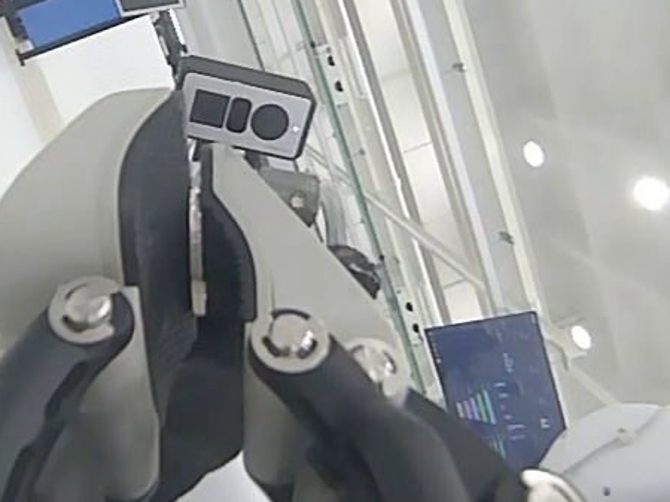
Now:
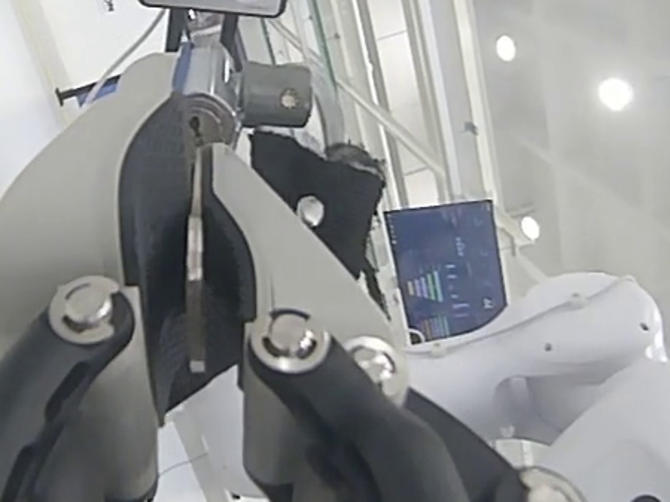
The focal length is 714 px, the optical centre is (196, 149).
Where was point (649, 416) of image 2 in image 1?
out of view
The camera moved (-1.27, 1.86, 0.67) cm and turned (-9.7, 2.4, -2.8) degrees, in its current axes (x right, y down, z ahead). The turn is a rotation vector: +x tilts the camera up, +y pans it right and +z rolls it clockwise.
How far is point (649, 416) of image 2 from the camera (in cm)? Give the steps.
In image 1: out of view, so can't triangulate
Depth by eye ~ 39.3 cm
